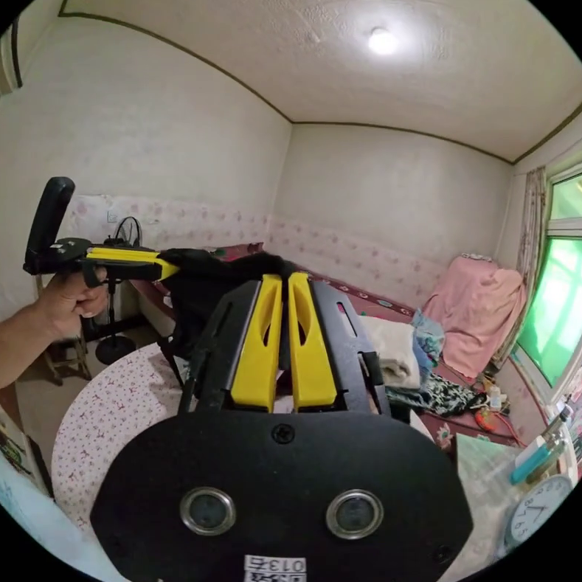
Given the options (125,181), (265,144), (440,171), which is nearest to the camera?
(125,181)

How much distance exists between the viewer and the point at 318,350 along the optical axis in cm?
7.6

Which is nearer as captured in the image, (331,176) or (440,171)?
(440,171)

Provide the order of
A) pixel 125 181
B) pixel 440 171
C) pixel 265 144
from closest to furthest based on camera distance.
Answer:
1. pixel 125 181
2. pixel 440 171
3. pixel 265 144

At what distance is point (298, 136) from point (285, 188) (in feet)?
2.489

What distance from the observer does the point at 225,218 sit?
2229 millimetres

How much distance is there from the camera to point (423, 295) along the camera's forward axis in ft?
7.094

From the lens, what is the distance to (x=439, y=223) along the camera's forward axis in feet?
6.148

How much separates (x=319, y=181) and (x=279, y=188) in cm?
58.6

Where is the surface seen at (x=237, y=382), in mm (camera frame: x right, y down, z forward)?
(-18, 31, 65)

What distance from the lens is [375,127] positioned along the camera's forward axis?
1.855m

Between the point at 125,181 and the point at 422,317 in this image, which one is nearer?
the point at 125,181

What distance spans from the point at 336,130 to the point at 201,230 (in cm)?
206.9

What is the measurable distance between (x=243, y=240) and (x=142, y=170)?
1.527 m

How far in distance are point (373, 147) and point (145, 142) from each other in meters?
2.382

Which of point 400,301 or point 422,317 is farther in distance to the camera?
point 400,301

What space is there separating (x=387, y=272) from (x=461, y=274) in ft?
2.844

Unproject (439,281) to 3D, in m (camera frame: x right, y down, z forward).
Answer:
(1.715, -0.080, 2.034)

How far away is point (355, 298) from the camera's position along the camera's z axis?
215.8 centimetres

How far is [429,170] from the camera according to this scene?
1.747m

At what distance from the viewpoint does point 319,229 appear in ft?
8.344

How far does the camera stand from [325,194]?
2.389m

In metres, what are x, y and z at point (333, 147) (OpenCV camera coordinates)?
(0.558, -1.762, 2.156)
